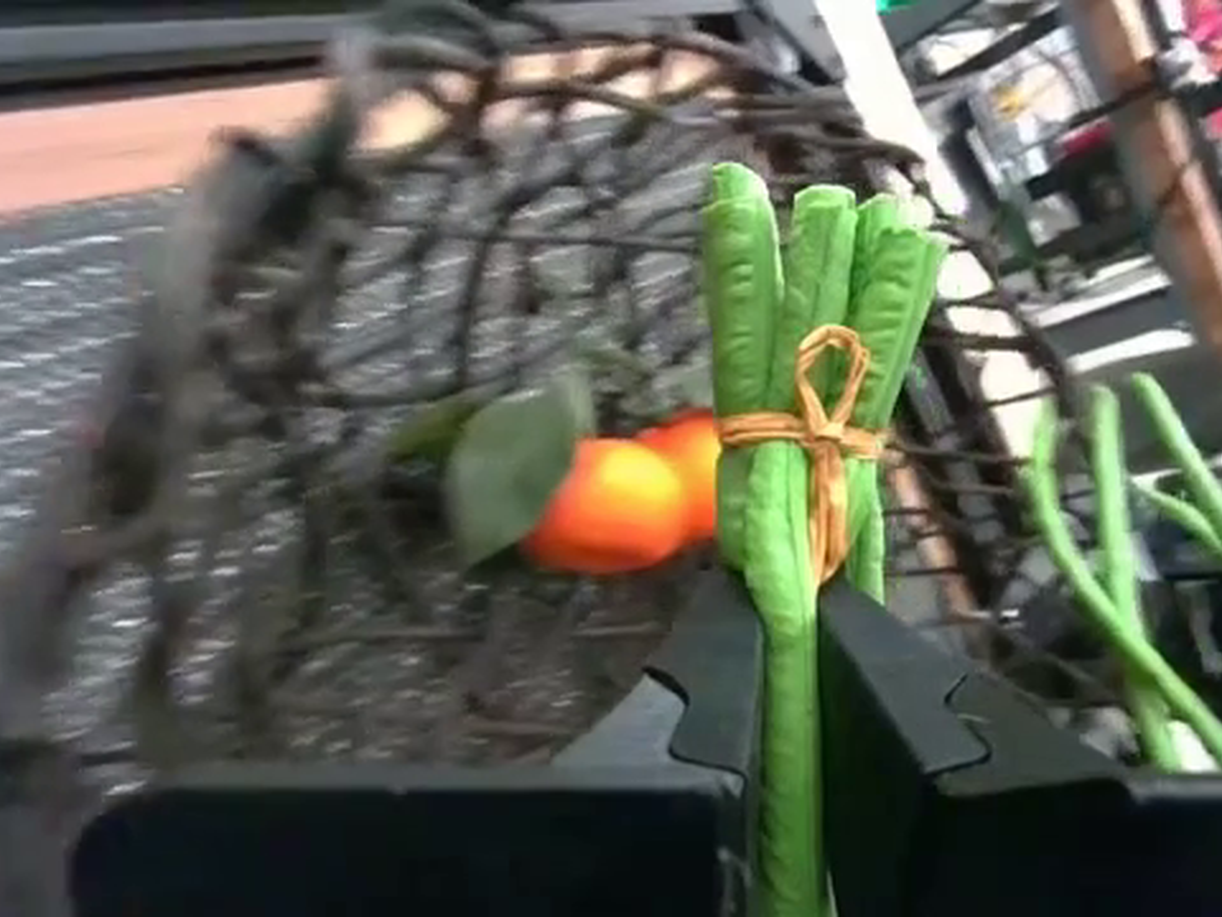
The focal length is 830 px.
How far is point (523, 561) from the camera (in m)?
0.234
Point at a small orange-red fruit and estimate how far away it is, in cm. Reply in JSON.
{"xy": [607, 531], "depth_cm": 21.9}
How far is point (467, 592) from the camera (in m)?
0.220
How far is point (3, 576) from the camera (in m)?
0.158
